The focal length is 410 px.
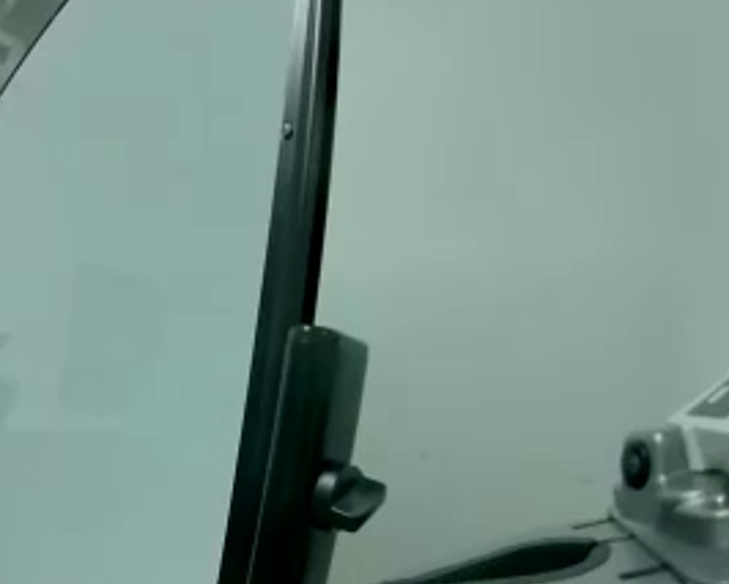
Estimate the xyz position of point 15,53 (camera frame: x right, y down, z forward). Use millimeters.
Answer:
(-1835, -1560, 1787)

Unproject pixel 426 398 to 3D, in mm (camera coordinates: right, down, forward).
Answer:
(105, 170, 688)

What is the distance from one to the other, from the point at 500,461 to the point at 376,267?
39.6cm

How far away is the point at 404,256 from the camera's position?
784 millimetres

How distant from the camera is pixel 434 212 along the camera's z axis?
78.4 centimetres

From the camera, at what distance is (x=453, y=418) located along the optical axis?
0.66m

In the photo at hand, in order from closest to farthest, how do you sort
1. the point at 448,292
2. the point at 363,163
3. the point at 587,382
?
the point at 587,382, the point at 448,292, the point at 363,163

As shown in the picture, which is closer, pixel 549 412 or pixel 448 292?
pixel 549 412

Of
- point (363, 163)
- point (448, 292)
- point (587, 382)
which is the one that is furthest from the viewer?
point (363, 163)

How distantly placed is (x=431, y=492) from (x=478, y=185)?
515 mm

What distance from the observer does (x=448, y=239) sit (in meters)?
0.76

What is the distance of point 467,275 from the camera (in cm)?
72.4

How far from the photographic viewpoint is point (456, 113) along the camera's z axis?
2.704ft

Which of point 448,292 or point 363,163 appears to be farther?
point 363,163

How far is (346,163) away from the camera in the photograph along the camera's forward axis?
91.0cm

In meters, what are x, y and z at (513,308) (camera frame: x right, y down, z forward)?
(0.231, 0.020, 0.675)

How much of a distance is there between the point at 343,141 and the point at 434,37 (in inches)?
11.85

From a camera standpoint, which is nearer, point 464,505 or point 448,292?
point 464,505

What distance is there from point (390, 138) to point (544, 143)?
0.29 meters

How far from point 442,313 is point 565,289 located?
0.19 m

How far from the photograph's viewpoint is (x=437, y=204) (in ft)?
2.58

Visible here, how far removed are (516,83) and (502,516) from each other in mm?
729

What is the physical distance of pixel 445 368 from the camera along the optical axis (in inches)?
27.18
